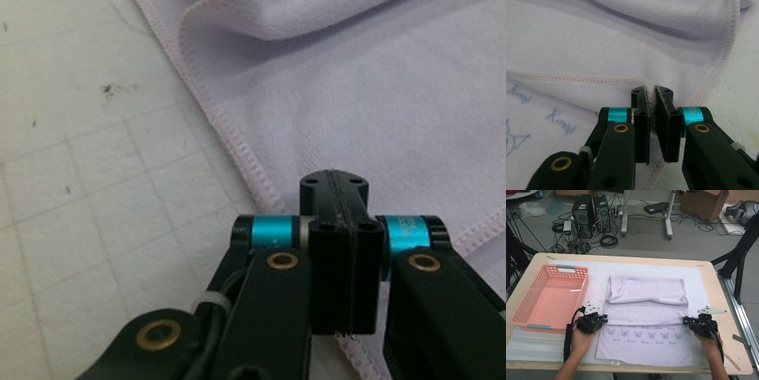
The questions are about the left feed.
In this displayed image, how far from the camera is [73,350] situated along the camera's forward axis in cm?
9.9

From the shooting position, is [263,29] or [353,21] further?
[353,21]

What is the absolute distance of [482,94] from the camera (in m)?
0.150

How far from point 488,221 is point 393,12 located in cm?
11.8

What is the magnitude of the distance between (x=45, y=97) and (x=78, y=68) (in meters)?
0.018

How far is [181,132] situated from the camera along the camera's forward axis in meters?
0.135

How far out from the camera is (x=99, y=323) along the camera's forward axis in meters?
0.102

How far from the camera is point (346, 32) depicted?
6.60 inches

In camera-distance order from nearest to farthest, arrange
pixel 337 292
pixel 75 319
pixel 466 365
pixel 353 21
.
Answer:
pixel 466 365 → pixel 337 292 → pixel 75 319 → pixel 353 21

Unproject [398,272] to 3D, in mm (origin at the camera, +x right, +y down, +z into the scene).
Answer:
(28, 16, 68)

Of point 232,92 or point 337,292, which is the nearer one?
point 337,292

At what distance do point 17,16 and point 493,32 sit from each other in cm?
22.1

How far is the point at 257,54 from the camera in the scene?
156mm

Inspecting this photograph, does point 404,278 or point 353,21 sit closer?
point 404,278

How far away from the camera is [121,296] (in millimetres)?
106

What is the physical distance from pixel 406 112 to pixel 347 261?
9.1cm

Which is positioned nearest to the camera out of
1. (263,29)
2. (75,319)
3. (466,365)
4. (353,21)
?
(466,365)

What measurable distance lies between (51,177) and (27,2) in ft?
0.316

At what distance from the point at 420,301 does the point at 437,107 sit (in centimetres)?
11.2

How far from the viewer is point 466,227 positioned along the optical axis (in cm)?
11.7

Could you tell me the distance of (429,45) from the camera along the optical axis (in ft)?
0.543

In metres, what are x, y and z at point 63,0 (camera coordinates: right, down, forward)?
(-0.084, -0.084, 0.172)

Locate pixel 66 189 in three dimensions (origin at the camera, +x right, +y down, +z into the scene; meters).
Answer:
(-0.058, 0.000, 0.123)
